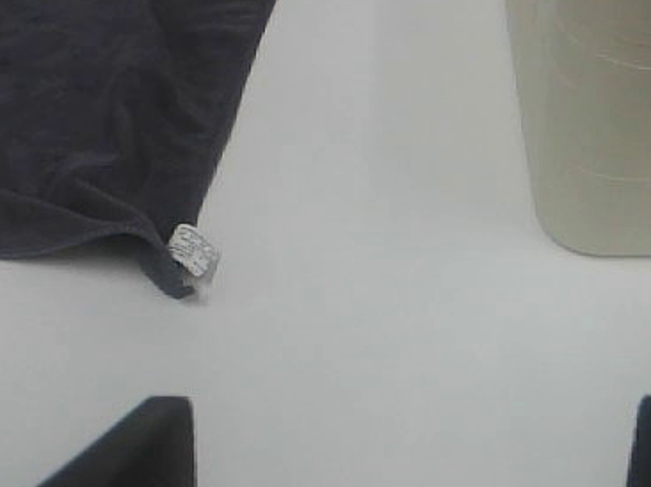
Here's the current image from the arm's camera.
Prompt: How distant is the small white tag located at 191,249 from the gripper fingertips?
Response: It measures 34.5 centimetres.

